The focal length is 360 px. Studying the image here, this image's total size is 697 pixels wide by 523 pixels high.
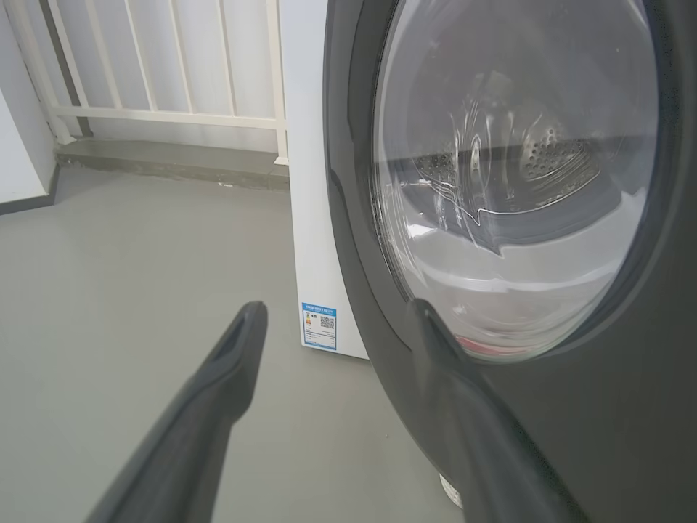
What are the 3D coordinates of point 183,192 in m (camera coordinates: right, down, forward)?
(-0.681, -0.285, 1.453)

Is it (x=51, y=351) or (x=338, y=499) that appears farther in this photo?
(x=51, y=351)

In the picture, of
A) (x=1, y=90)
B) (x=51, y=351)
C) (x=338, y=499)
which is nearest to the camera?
(x=338, y=499)

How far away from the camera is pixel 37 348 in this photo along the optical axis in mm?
742

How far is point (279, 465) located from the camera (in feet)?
1.808

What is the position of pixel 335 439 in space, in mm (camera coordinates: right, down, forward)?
(-20, 309, 591)

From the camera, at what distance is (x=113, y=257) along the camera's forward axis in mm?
1060

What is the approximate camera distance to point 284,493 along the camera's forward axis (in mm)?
514

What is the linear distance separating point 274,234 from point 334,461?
0.792 meters

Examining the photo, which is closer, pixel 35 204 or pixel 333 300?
pixel 333 300

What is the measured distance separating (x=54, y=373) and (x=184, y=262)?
1.443ft

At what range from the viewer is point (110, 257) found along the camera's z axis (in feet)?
3.478

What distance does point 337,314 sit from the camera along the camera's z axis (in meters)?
0.663

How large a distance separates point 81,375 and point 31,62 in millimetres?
1528

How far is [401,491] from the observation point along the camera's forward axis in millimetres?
523

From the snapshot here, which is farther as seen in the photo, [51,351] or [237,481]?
[51,351]

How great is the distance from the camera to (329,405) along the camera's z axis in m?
0.647

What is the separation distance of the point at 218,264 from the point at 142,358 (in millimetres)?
371

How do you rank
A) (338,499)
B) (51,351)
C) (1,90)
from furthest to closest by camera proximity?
(1,90) > (51,351) > (338,499)

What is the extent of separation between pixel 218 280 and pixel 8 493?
0.596m

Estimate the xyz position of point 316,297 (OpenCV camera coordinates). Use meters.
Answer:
(-0.057, 0.069, 0.655)

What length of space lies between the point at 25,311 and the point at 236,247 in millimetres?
569

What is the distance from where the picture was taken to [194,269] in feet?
3.308
